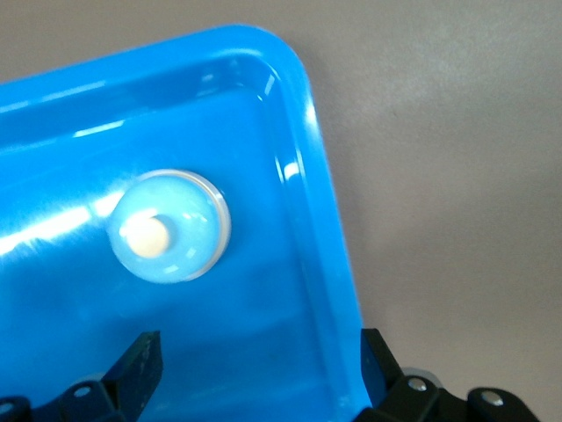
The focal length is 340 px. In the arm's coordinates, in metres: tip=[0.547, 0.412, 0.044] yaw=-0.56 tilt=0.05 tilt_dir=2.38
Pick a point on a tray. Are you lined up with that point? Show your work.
Tray: at (260, 333)
Going straight down, the gripper lands at: (268, 300)
Error right in the picture ≈ -0.005 m
Error up in the picture ≈ -0.022 m
Picture right, in the arm's axes = (cos(yaw), sin(yaw)) = (cos(-0.56), sin(-0.56)) = (0.847, -0.531)
Picture up, in the arm's axes = (-sin(yaw), cos(yaw)) = (0.531, 0.847)
Move = error right × picture right + error up × picture up = -0.005 × (0.847, -0.531) + (-0.022) × (0.531, 0.847) = (-0.016, -0.016) m
Goal = tip + move = (0.547, 0.412) + (-0.016, -0.016) = (0.531, 0.396) m
Length of the move = √((-0.016)² + (-0.016)²) = 0.023 m
Lined up (within 0.02 m)? 0.023 ≥ 0.02, so no
